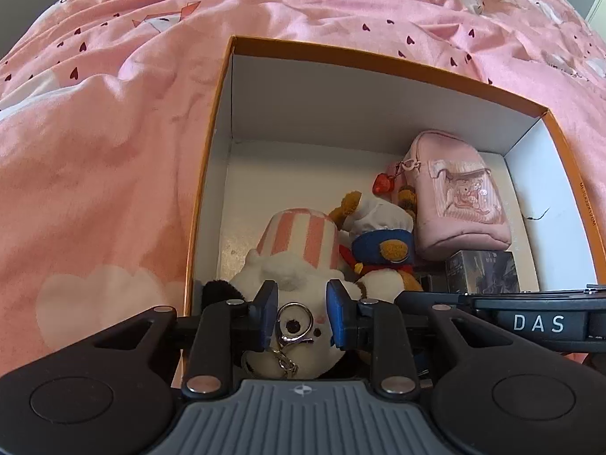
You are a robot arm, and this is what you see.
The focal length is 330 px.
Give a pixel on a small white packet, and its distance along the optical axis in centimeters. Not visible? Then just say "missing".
missing

Point to an open orange-rimmed box. Not visible? Then just say "missing".
[385, 62]

